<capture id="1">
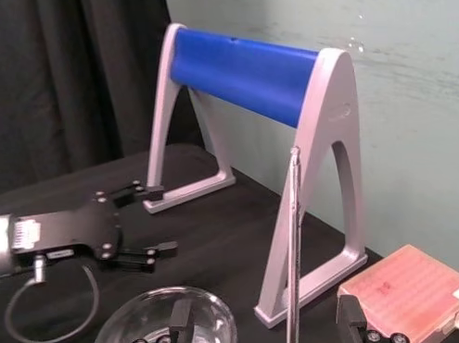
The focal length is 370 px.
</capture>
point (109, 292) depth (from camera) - 17.6 inches.
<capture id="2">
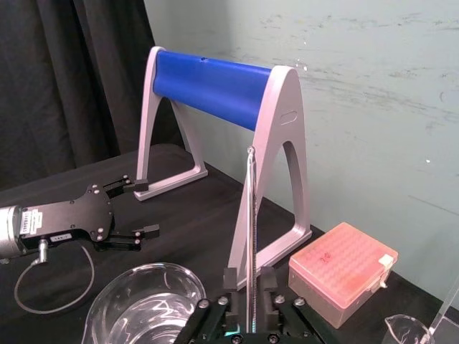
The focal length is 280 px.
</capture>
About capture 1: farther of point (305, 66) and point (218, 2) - Point (218, 2).
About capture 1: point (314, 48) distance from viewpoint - 31.4 inches.
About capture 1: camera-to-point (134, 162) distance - 29.5 inches.
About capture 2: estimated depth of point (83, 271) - 16.2 inches.
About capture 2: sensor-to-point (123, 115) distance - 35.4 inches.
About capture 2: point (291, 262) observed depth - 14.0 inches.
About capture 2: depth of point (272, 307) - 5.6 inches.
